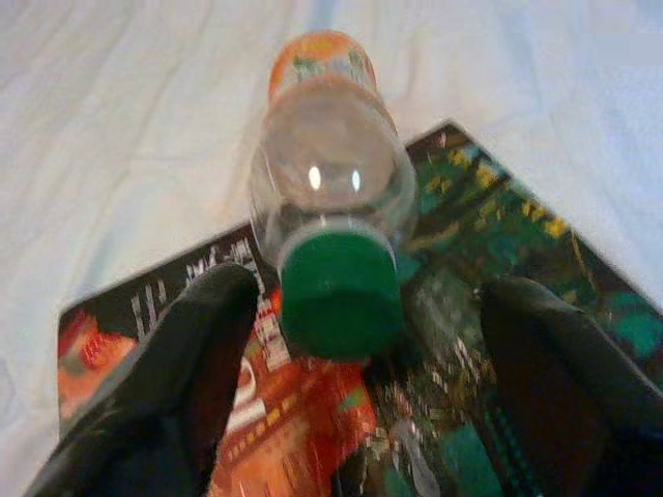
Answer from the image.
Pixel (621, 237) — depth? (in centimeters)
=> 16.8 centimetres
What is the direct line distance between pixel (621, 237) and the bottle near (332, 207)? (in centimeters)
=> 13.1 centimetres
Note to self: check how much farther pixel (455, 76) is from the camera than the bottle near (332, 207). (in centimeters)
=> 13.6 centimetres
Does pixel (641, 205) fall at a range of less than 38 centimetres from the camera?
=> yes
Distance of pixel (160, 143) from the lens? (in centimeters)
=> 29.1 centimetres
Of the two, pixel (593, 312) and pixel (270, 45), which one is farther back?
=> pixel (270, 45)
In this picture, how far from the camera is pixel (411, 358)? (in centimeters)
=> 15.5 centimetres
